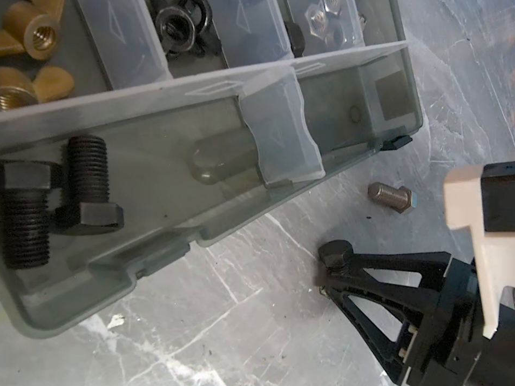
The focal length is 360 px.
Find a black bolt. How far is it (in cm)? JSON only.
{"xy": [21, 183], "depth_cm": 13.8}
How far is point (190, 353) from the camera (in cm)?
20.9
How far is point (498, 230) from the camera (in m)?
0.20
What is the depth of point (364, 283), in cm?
25.1
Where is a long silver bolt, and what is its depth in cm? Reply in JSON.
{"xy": [399, 198], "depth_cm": 34.4}
